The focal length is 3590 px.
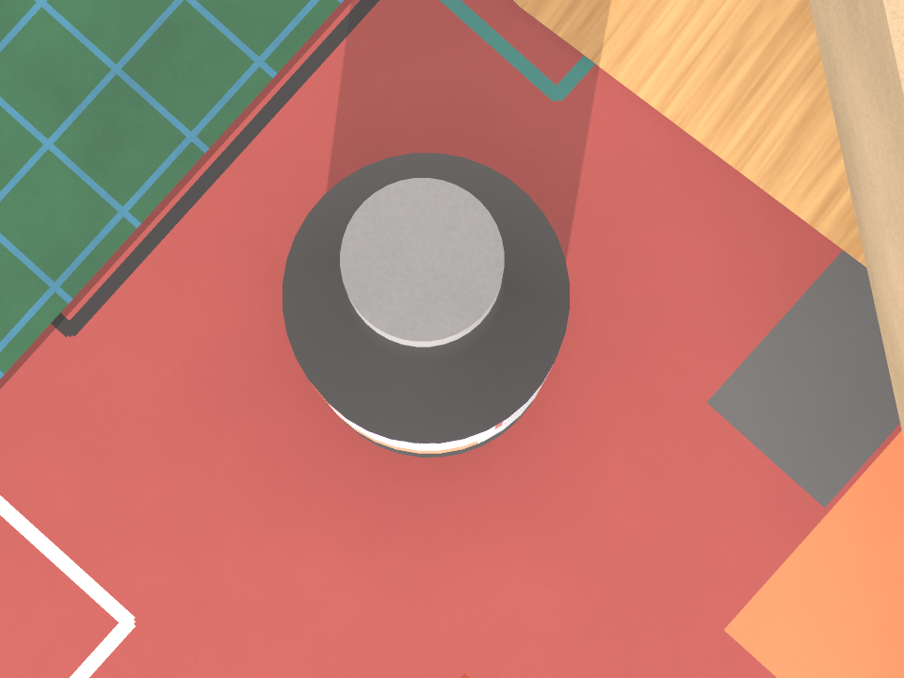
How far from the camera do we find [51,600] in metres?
0.881

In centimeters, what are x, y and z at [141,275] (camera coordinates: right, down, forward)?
(-7.6, -1.6, 88.6)

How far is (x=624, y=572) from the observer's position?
882 millimetres

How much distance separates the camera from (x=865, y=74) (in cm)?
81.7

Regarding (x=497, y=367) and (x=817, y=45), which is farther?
(x=817, y=45)

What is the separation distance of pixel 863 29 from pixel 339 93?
5.77 inches

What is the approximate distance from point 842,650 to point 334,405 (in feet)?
0.628

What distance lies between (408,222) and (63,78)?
1124mm

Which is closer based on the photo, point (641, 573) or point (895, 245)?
point (895, 245)

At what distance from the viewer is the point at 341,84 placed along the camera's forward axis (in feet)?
2.916

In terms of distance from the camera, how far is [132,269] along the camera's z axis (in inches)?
34.89

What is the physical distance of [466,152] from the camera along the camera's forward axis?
2.913 feet

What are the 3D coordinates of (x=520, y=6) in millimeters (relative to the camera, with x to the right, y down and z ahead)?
(17, -82, 889)

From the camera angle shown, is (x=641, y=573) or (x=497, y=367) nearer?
(x=497, y=367)

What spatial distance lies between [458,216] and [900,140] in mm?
163

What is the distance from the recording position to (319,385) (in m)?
0.744

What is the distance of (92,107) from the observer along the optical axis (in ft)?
5.769
